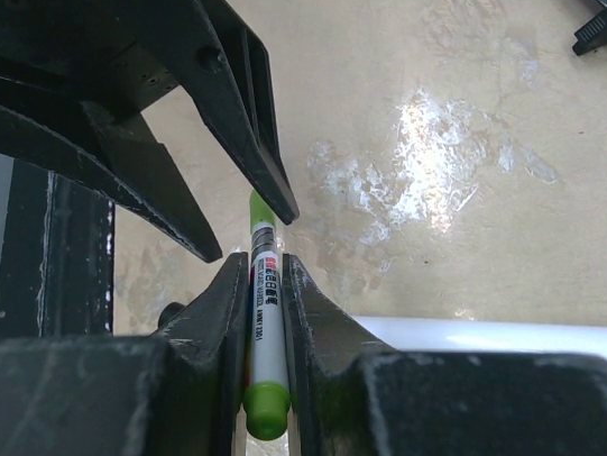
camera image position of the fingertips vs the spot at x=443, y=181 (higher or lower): lower
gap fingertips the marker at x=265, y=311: 1.4 inches
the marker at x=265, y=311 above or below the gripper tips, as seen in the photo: below
